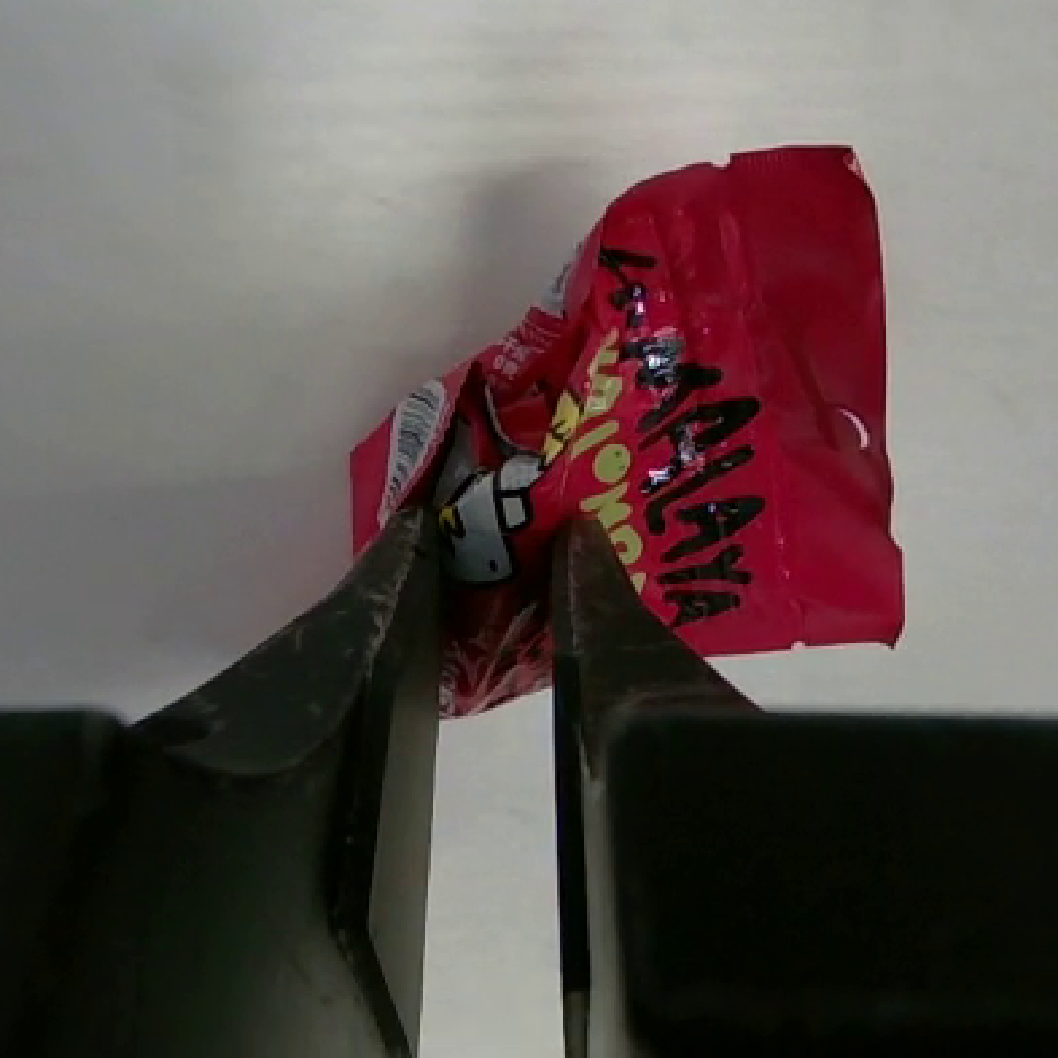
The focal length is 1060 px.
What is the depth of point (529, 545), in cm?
13.3
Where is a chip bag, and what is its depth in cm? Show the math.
Position in the image: (690, 391)
Edges: (351, 477), (885, 387)
Size in pixels = √((885 - 351)² + (477 - 387)²) = 542 px
Real size ≈ 7.4 cm
Distance from the camera = focal length × real size / size in pixels = 1060 × 7.4 / 542 = 14.5 cm
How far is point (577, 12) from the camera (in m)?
0.15
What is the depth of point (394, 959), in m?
0.09
